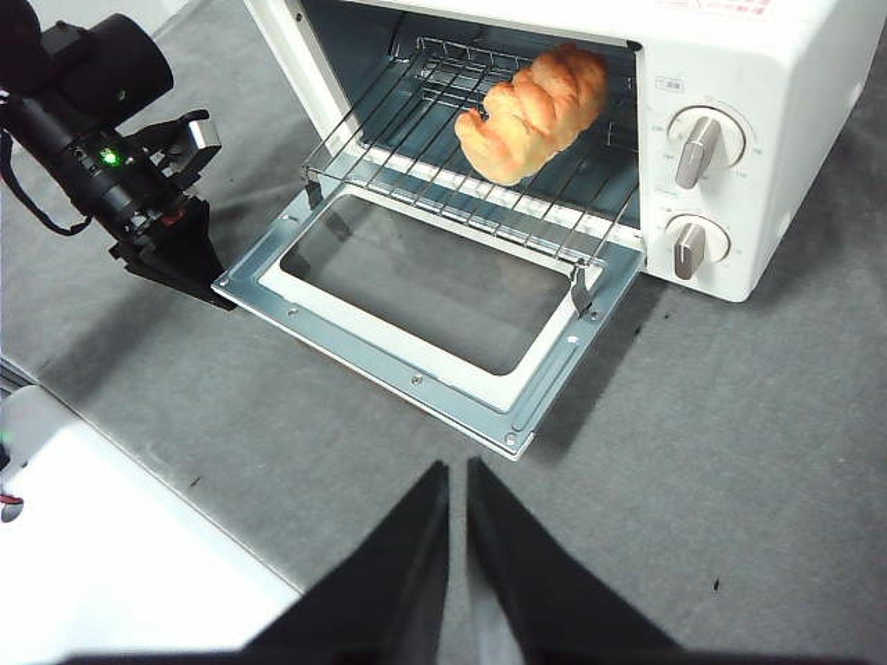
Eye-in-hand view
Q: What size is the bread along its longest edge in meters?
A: 0.109 meters or so.
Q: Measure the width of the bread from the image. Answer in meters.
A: 0.055 meters or so.
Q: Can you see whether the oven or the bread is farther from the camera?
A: The oven is deeper.
